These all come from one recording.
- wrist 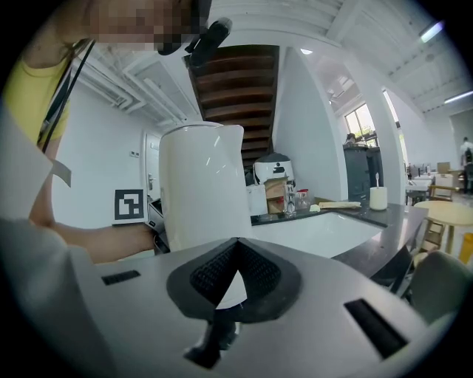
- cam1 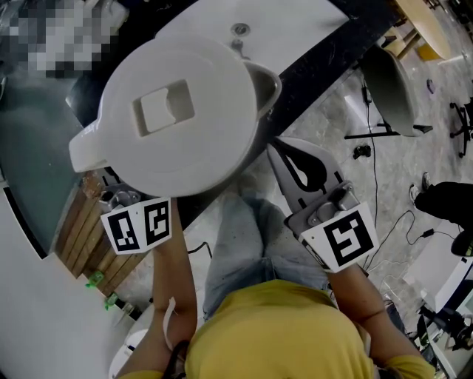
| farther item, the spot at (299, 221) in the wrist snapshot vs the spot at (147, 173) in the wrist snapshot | the spot at (147, 173) in the wrist snapshot |
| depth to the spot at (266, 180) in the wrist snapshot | 1.25 m |
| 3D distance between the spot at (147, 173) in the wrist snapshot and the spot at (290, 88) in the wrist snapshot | 2.90 m |
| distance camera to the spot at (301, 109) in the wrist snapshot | 1.09 m |
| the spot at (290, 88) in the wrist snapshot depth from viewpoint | 1.17 m |
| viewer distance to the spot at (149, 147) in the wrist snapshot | 1.97 m |
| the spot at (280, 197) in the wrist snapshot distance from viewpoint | 1.24 m |
